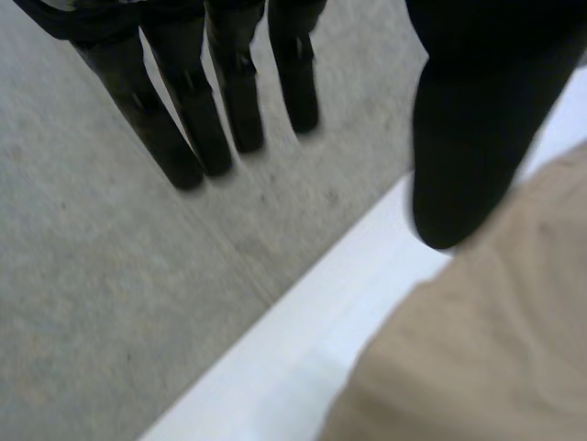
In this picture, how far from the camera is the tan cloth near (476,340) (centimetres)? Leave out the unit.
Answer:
30.8
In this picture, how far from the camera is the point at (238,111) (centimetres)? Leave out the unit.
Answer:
15.0
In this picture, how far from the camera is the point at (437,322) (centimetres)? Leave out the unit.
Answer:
33.9
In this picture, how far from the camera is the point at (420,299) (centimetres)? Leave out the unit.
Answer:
38.3
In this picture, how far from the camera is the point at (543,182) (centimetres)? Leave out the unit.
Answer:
46.6
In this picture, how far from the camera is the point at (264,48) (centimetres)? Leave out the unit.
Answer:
62.2
